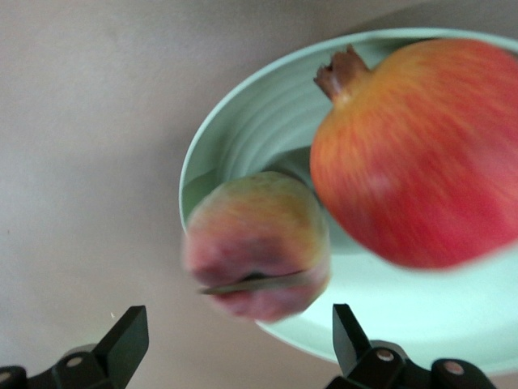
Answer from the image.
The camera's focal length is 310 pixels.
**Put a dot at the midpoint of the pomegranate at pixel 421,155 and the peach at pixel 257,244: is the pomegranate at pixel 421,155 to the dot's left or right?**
right

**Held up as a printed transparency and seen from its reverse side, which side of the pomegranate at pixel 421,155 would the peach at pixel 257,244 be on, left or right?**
right

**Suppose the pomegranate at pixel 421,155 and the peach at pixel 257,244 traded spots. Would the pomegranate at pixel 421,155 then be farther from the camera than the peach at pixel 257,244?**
yes

